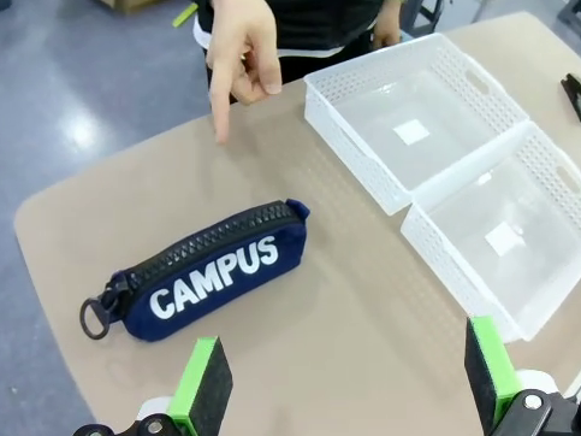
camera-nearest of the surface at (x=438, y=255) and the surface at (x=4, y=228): The surface at (x=438, y=255).
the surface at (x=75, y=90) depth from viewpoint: 1773 millimetres.
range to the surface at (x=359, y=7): 709 millimetres.
